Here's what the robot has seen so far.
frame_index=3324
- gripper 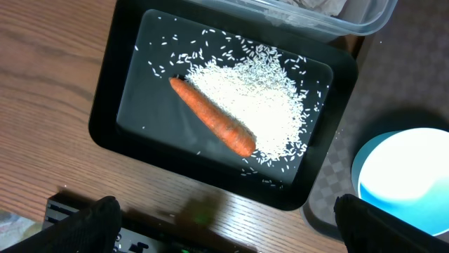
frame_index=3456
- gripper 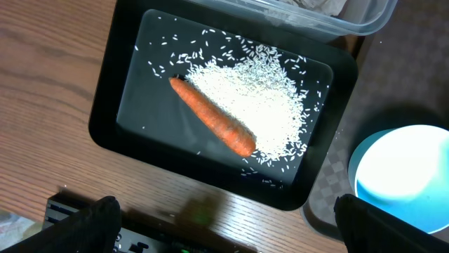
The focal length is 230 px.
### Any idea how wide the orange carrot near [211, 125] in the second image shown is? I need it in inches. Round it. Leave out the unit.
1

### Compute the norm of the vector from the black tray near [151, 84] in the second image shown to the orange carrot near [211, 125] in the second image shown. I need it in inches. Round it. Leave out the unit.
4

